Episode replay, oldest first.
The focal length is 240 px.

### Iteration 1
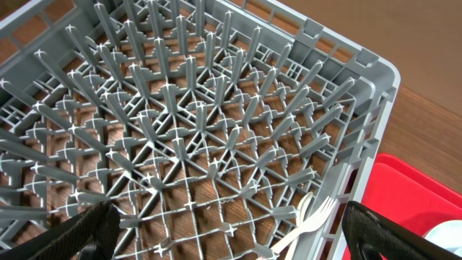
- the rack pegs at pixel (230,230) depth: 304 mm
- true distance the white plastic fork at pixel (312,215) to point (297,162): 95 mm
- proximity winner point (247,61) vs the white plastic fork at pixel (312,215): the white plastic fork at pixel (312,215)
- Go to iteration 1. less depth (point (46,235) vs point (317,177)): point (46,235)
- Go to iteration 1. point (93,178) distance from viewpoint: 333 mm

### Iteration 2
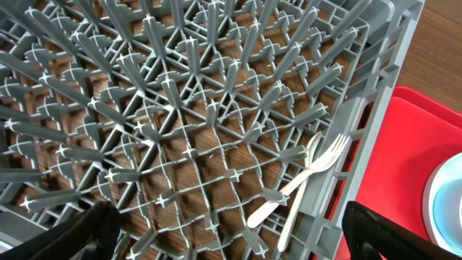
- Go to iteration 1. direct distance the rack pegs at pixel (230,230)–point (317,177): 149 mm

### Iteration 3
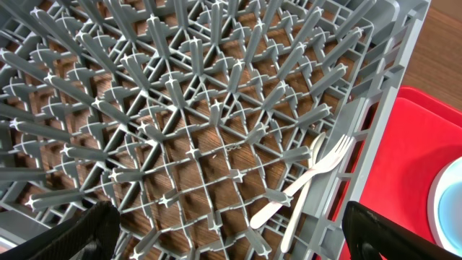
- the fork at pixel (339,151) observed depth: 273 mm
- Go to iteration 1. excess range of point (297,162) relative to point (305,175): 91 mm
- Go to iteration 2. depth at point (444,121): 365 mm

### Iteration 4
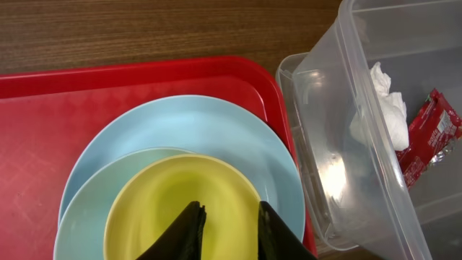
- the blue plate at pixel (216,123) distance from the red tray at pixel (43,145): 140 mm
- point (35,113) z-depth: 189 mm
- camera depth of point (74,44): 207 mm
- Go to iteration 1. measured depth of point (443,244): 345 mm
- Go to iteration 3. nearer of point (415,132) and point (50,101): point (50,101)
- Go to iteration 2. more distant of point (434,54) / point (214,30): point (434,54)
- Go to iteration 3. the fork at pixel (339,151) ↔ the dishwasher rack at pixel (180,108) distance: 207 mm
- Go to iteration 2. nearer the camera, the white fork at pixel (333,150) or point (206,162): the white fork at pixel (333,150)
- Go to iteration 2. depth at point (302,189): 298 mm
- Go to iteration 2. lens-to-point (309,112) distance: 271 mm
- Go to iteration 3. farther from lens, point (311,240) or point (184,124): point (184,124)
